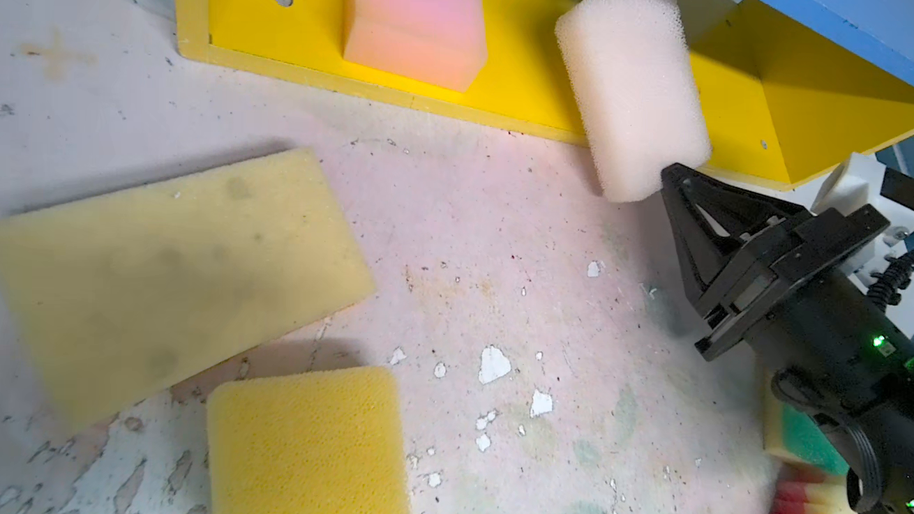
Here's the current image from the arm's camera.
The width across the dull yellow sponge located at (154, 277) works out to 6.8 cm.
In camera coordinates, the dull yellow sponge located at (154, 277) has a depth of 17.1 cm.
